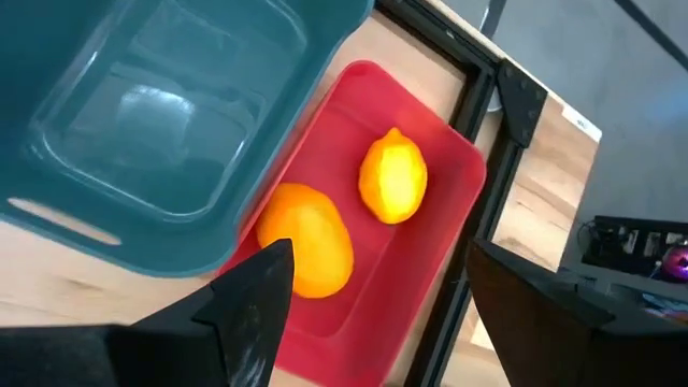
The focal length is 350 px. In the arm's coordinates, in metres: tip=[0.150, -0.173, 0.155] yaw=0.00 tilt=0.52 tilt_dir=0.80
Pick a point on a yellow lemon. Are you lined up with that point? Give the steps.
Yellow lemon: pixel (392, 178)
Spot straight below the gripper: (297, 225)
Error right in the picture ≈ 0.070 m
Error up in the picture ≈ 0.032 m
Picture right, in the arm's axes = (cos(yaw), sin(yaw)) = (cos(0.00), sin(0.00)) = (1.000, 0.000)
Picture up, in the arm's axes = (-sin(yaw), cos(yaw)) = (0.000, 1.000)
Move = error right × picture right + error up × picture up = 0.070 × (1.000, 0.000) + 0.032 × (0.000, 1.000) = (0.070, 0.032) m
Goal = tip + move = (0.150, -0.173) + (0.070, 0.032) = (0.220, -0.141) m
Length of the move = √(0.070² + 0.032²) = 0.077 m
Lined up (within 0.02 m)? 0.077 ≥ 0.02, so no
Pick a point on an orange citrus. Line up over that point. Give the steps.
Orange citrus: pixel (306, 239)
Spot straight below the gripper: (297, 225)
Error right in the picture ≈ 0.005 m
Error up in the picture ≈ -0.008 m
Picture right, in the arm's axes = (cos(yaw), sin(yaw)) = (cos(0.00), sin(0.00)) = (1.000, 0.000)
Picture up, in the arm's axes = (-sin(yaw), cos(yaw)) = (0.000, 1.000)
Move = error right × picture right + error up × picture up = 0.005 × (1.000, 0.000) + (-0.008) × (0.000, 1.000) = (0.005, -0.008) m
Goal = tip + move = (0.150, -0.173) + (0.005, -0.008) = (0.155, -0.181) m
Length of the move = √(0.005² + (-0.008)²) = 0.009 m
Lined up before moving (within 0.02 m)? 0.009 < 0.02, so yes
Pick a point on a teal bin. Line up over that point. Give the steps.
Teal bin: pixel (162, 107)
Spot straight below the gripper: (297, 225)
Error right in the picture ≈ -0.080 m
Error up in the picture ≈ 0.075 m
Picture right, in the arm's axes = (cos(yaw), sin(yaw)) = (cos(0.00), sin(0.00)) = (1.000, 0.000)
Picture up, in the arm's axes = (-sin(yaw), cos(yaw)) = (0.000, 1.000)
Move = error right × picture right + error up × picture up = -0.080 × (1.000, 0.000) + 0.075 × (0.000, 1.000) = (-0.080, 0.075) m
Goal = tip + move = (0.150, -0.173) + (-0.080, 0.075) = (0.070, -0.098) m
Length of the move = √((-0.080)² + 0.075²) = 0.110 m
Lined up before moving (within 0.02 m)? 0.110 ≥ 0.02, so no
